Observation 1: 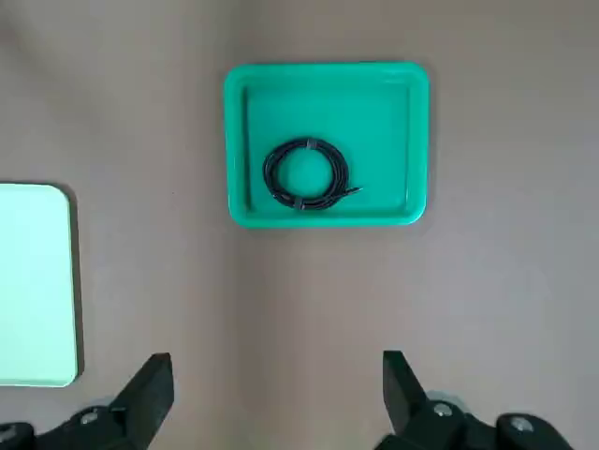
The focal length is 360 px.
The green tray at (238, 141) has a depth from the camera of 60.8 cm.
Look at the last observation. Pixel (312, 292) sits 66.2 cm from the camera.
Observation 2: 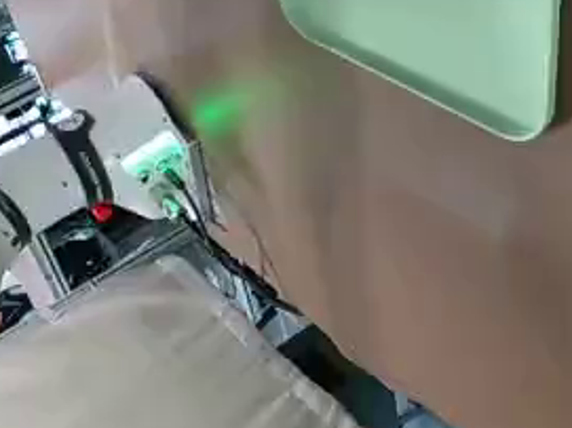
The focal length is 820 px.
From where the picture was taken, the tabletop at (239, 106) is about 88.3 cm away.
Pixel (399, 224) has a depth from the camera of 72.9 cm.
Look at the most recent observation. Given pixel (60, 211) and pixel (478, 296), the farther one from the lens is pixel (60, 211).
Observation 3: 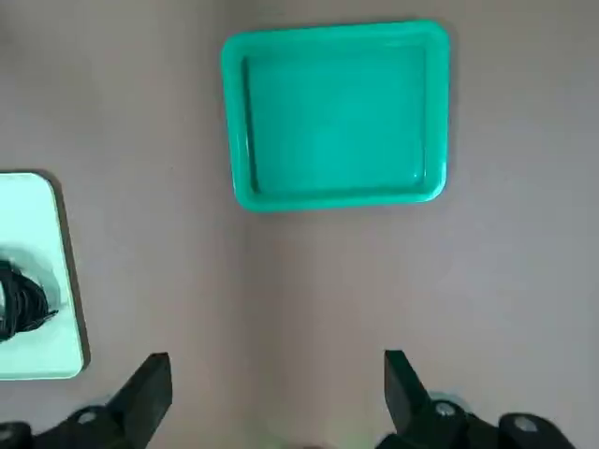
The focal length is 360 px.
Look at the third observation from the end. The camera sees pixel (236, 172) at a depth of 61.1 cm.
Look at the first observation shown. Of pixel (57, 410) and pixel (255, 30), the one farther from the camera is pixel (57, 410).
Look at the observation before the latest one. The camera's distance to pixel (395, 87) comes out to 62.3 cm.
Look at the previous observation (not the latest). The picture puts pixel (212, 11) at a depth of 82.1 cm.
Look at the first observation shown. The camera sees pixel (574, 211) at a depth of 63.7 cm.
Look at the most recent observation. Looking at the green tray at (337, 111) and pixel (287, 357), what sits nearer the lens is the green tray at (337, 111).
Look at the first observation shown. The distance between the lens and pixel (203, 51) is 60.4 cm.
